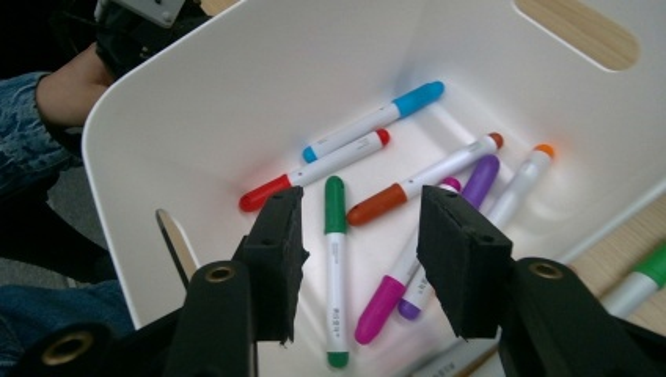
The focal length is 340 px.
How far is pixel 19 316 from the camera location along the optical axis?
24.9cm

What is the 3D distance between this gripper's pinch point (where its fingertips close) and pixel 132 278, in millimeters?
93

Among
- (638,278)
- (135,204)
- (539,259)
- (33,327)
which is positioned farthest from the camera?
(33,327)

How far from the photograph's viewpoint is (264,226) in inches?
3.18

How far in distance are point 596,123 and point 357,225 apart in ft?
0.542

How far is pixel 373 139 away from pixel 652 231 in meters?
0.203

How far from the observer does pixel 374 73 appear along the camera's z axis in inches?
10.53

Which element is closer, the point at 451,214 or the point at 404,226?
the point at 451,214

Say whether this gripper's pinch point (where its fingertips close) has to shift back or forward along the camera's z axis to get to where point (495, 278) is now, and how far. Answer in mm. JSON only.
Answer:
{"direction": "back", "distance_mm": 40}

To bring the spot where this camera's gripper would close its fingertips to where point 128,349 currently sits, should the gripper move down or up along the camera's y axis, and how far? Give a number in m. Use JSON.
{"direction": "down", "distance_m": 0.021}

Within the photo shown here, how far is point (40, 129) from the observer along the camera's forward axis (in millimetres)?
286

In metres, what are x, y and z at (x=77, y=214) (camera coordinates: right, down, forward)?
(-0.789, 0.080, 1.050)

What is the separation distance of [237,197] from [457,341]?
0.625ft

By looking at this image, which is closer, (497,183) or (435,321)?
(435,321)

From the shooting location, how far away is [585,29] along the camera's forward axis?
0.996ft

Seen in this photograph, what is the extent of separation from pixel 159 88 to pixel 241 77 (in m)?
0.046

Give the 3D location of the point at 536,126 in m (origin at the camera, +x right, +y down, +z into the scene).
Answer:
(0.149, -0.045, 0.248)

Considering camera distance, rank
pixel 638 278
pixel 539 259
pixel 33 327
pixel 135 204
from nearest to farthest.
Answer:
pixel 539 259 < pixel 135 204 < pixel 638 278 < pixel 33 327

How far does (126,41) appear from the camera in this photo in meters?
0.261

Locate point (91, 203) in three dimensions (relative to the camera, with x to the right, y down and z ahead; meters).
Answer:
(-0.755, 0.047, 1.064)

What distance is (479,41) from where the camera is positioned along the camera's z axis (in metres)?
0.245

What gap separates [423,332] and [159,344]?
20.4 centimetres

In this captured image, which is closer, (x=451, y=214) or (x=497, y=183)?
(x=451, y=214)

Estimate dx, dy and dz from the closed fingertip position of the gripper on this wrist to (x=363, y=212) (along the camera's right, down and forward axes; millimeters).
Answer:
(14, 11, 139)

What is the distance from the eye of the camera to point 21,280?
1.000 meters

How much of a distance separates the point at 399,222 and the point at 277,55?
0.474ft

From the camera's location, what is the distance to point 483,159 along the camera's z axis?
0.827 ft
